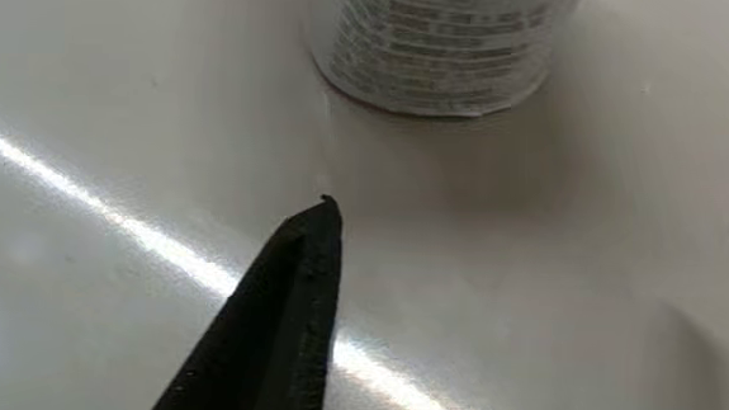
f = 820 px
(1) What depth does the camera see the spot at pixel column 487, row 81 at in millimeters? Return JSON.
Solution: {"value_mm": 149}
(2) Estimate the camera's range to the spot at pixel column 39, row 284. (in millimeters) Return JSON.
Solution: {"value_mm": 142}
(3) How far off is the spot at pixel column 599, row 353 from whoever took this picture in millimeters? Return JSON.
Solution: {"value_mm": 139}
(4) Using depth, how far is the spot at pixel column 699, row 177 from the spot at pixel column 22, row 210 in millimeters? Return JSON.
Solution: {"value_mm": 124}
(5) Give me the range from the camera to the spot at pixel column 699, row 177. (in millimeters) Return JSON.
Solution: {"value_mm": 159}
(6) Could you estimate how far the spot at pixel column 22, row 210 is from the camera in millimeters? Return JSON.
Solution: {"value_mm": 149}
(7) Let me know the depth of the spot at pixel column 490, row 55. (in millimeters) Return JSON.
Solution: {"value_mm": 142}
(8) Find out if the spot at pixel column 110, row 218 is farther than 70 millimetres from the camera
Return JSON.
Solution: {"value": true}
